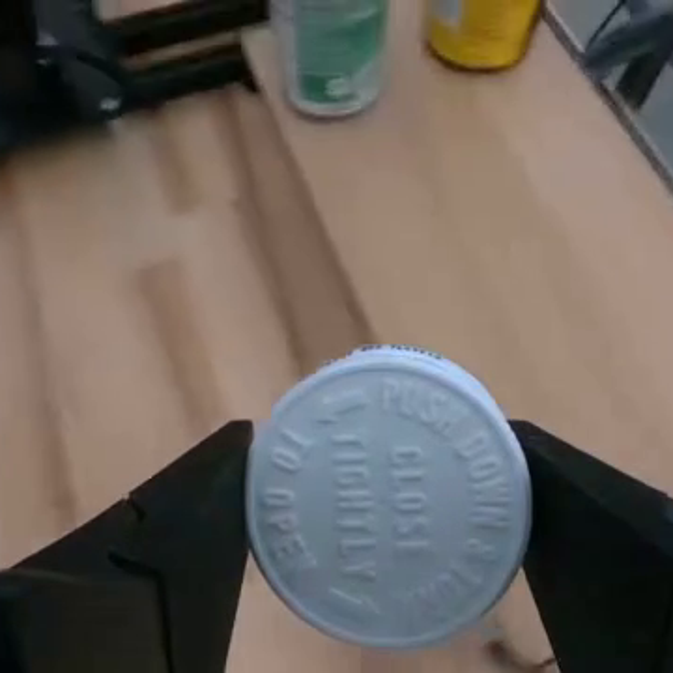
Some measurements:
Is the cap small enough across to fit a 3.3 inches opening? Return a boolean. True
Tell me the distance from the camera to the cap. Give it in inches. I'd estimate 3.6 inches.
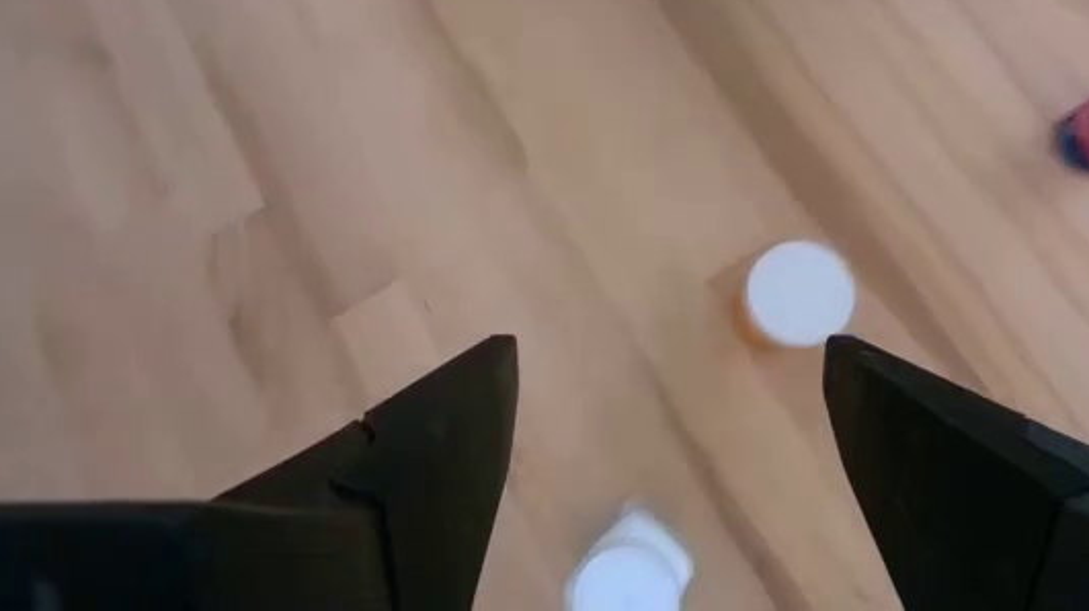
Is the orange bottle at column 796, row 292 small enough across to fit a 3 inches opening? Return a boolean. True
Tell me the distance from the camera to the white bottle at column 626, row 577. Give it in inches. I'd estimate 9.6 inches.
